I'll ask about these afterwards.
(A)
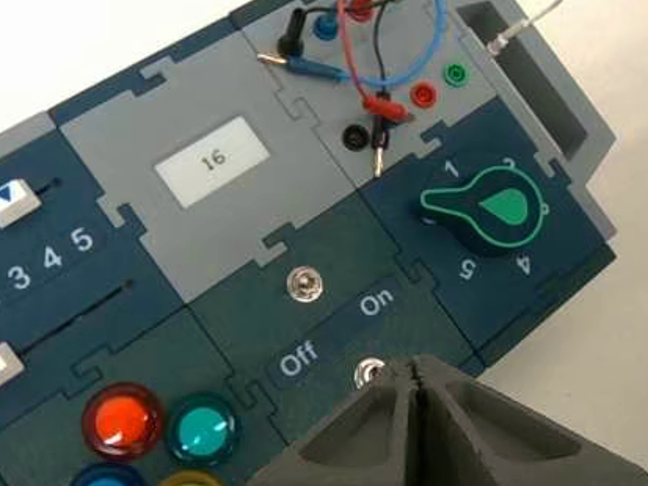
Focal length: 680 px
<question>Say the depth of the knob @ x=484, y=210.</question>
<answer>Approx. 332 mm</answer>
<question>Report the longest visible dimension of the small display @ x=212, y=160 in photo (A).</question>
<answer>Approx. 48 mm</answer>
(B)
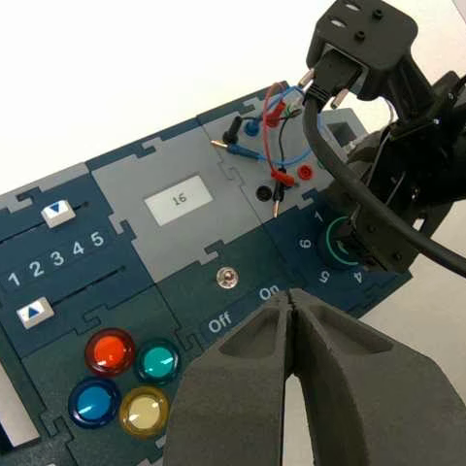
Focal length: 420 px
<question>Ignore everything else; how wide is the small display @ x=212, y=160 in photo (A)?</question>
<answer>Approx. 25 mm</answer>
